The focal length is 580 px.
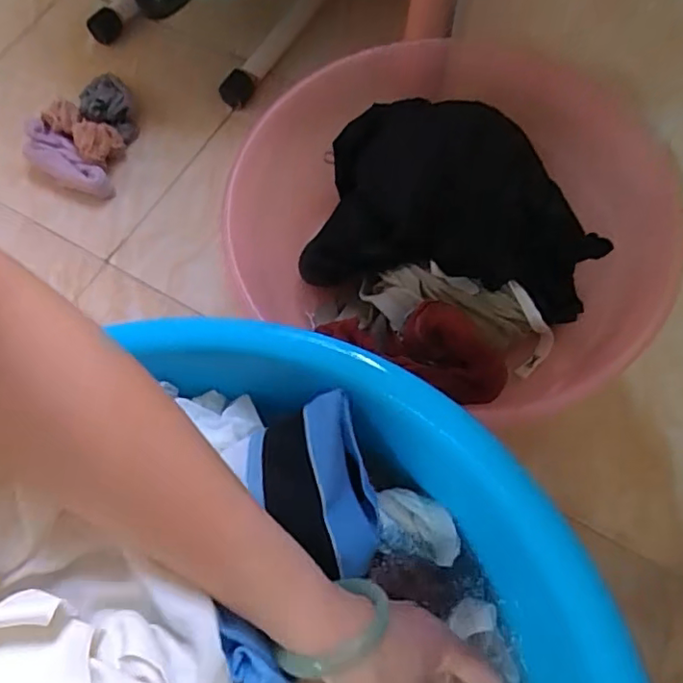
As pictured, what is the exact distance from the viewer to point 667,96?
516 mm

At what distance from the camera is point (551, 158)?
0.604 meters

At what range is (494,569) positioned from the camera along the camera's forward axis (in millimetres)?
380

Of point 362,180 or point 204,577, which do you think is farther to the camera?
point 362,180

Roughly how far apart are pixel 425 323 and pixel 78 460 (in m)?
0.277

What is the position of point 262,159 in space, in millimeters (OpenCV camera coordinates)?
(-74, -171, 544)

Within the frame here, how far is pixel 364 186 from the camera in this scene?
1.824 feet

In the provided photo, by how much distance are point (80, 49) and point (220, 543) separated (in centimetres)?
70.3

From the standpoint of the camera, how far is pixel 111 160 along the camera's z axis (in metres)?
0.630

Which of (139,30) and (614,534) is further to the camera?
(139,30)

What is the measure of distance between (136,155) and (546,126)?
0.444 metres

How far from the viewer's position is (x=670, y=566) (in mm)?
470

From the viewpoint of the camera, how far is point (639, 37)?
48.4 centimetres

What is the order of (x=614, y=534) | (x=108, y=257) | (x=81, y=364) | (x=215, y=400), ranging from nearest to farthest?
(x=81, y=364) → (x=215, y=400) → (x=614, y=534) → (x=108, y=257)

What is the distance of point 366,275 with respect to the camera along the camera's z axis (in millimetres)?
520

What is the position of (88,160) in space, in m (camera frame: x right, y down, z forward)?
(-0.264, -0.189, 0.606)

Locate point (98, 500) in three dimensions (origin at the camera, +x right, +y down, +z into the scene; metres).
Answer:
(-0.109, 0.071, 0.260)

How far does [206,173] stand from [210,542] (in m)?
0.445

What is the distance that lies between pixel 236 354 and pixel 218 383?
0.133 ft

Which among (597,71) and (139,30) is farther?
(139,30)

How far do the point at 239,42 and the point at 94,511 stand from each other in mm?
645

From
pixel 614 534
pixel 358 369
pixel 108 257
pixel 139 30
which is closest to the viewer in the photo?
pixel 358 369

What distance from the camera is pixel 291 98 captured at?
0.506m
